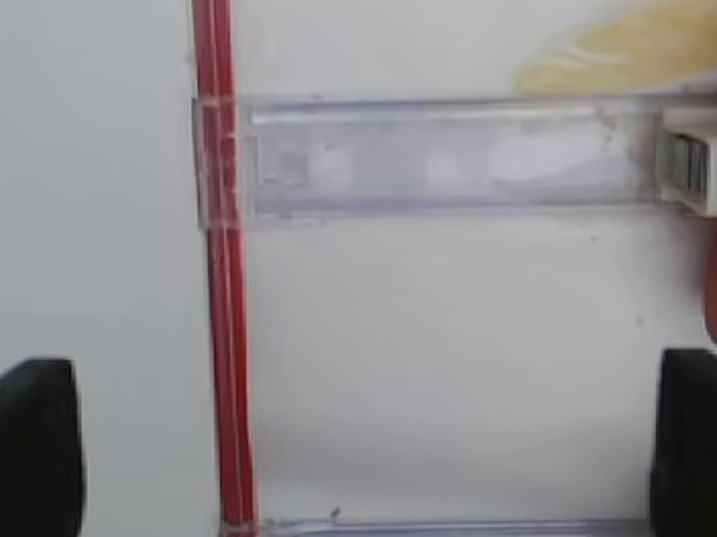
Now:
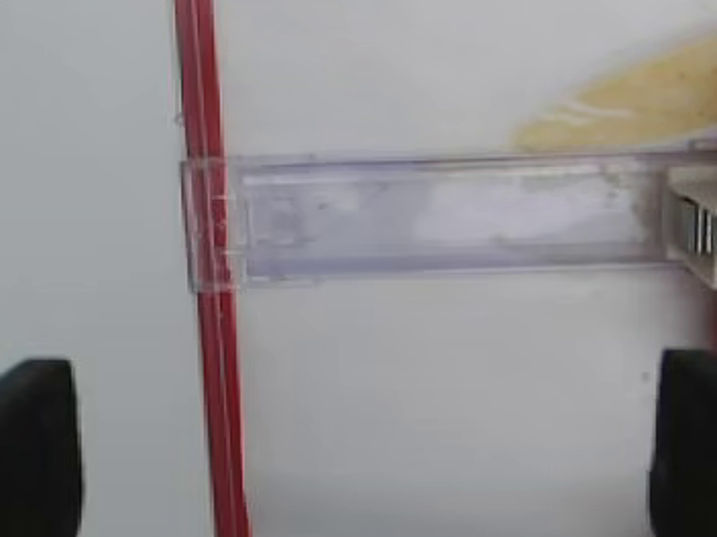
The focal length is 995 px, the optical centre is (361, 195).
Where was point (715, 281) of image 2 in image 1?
[708, 209]
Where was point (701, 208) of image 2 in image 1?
[694, 142]
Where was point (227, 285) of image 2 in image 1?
[235, 223]
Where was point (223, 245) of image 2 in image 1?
[231, 183]
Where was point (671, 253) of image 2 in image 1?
[665, 193]
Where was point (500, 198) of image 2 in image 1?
[500, 140]
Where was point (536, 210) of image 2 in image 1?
[535, 153]
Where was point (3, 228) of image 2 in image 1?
[18, 166]
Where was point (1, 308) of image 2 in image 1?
[14, 244]
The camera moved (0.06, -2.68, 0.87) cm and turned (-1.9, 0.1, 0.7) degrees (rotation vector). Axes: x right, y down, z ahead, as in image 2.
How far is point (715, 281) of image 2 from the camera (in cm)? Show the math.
Match in image 1: (708, 209)
Lens distortion: small
Without the rotation = (708, 209) rotated by (1.9, -0.1, -0.7) degrees = (706, 172)
Shift in y = 172 − 281 = -109 px
Pixels from centre = 172 − 195 = -23 px
Depth = (focal length × move down − pixels from centre × move ahead) ÷ shift = (995 × (-2.68) − (-23) × 0.87) ÷ (-109) = (-2666.6 − (-20.01)) ÷ (-109) = -2646.59 ÷ (-109) = 24.3 cm
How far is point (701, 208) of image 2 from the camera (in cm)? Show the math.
Match in image 1: (694, 142)
Lens distortion: small
Without the rotation = (694, 142) rotated by (1.9, -0.1, -0.7) degrees = (692, 105)
Shift in y = 105 − 208 = -103 px
Pixels from centre = 105 − 195 = -90 px
Depth = (focal length × move down − pixels from centre × move ahead) ÷ shift = (995 × (-2.68) − (-90) × 0.87) ÷ (-103) = (-2666.6 − (-78.3)) ÷ (-103) = -2588.3 ÷ (-103) = 25.1 cm
